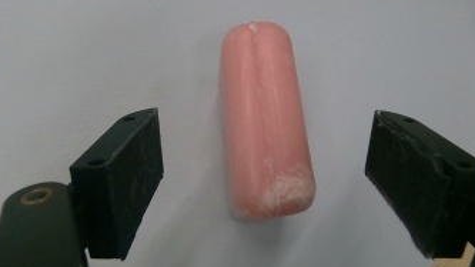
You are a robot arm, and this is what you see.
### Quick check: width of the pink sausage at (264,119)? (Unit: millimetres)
About 32mm.

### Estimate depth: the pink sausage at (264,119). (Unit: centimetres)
Close to 12cm.

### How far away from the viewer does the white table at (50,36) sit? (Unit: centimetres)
I'd estimate 17cm.

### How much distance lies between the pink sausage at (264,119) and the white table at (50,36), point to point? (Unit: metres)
approx 0.14m

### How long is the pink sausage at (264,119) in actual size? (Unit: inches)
That's around 3in.

